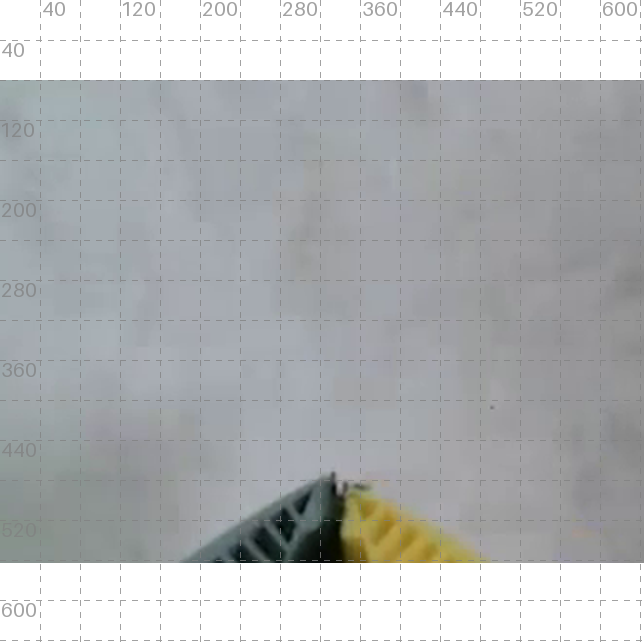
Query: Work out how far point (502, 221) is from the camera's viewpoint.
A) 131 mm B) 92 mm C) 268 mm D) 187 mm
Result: D) 187 mm
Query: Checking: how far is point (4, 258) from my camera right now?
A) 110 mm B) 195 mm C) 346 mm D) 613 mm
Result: B) 195 mm
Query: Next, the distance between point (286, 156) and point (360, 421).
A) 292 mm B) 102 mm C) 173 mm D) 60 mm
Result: D) 60 mm
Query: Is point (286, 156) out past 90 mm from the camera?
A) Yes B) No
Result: A) Yes
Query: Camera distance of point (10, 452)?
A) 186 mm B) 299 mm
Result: A) 186 mm
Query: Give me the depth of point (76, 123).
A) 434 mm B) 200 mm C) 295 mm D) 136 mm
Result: B) 200 mm
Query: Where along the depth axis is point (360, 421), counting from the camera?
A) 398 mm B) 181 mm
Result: B) 181 mm
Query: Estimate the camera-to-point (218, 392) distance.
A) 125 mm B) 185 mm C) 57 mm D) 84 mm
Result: B) 185 mm
